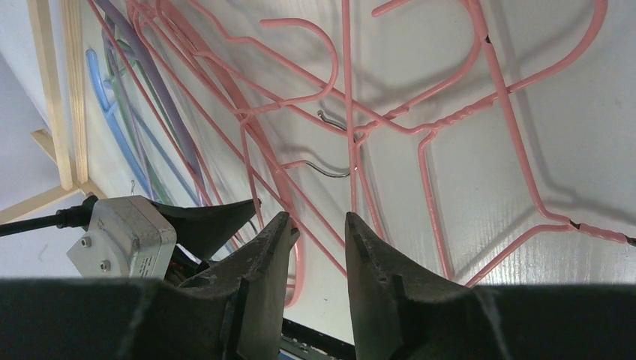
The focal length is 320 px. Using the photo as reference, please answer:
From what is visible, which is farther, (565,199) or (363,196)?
(363,196)

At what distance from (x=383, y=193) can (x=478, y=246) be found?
0.247 ft

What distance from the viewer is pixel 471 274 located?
0.783 ft

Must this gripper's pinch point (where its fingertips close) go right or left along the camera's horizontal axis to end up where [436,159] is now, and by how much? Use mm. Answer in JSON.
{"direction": "right", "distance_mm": 77}

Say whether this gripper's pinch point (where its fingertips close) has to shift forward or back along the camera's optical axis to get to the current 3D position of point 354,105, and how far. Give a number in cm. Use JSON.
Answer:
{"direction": "forward", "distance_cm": 7.1}

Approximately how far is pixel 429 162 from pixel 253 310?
0.575 ft

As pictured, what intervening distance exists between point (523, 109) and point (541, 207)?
5.9 cm

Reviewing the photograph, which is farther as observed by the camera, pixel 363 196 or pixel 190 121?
pixel 190 121

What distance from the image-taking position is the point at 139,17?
11.87 inches

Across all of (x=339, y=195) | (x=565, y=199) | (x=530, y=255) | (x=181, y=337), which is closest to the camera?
(x=181, y=337)

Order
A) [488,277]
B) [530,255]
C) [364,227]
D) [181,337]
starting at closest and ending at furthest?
[181,337] < [364,227] < [530,255] < [488,277]

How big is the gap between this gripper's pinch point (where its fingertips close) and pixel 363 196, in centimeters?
11.6

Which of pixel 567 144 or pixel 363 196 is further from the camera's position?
pixel 363 196

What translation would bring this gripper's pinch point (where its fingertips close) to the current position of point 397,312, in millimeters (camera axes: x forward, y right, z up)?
(-99, 13, -4)

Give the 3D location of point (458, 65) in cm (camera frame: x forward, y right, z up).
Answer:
(17.5, 7.5, 6.2)

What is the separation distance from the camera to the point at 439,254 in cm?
24.6

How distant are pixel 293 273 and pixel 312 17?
27.5 centimetres

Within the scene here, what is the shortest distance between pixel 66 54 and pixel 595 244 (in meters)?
0.551

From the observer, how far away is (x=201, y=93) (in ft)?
1.005

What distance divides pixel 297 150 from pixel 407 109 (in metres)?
0.105

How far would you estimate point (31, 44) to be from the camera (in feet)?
1.522

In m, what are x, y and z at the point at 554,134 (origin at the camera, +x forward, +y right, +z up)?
(0.166, 0.121, 0.024)

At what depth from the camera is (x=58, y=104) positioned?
0.443 m

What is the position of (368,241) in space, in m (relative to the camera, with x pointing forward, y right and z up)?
(0.104, 0.015, -0.020)

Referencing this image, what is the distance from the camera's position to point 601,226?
17.5 cm

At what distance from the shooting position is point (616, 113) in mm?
148

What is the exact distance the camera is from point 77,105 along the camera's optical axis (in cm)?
46.7
